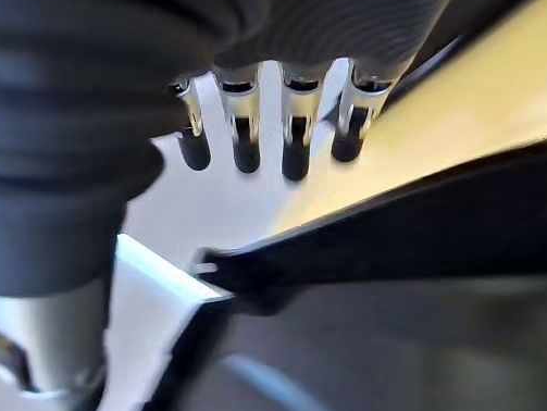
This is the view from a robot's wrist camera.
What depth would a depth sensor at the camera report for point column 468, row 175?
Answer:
~134 mm.
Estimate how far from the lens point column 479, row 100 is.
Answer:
~253 mm.
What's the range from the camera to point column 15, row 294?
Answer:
~67 mm.
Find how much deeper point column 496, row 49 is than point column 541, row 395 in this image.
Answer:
~135 mm.
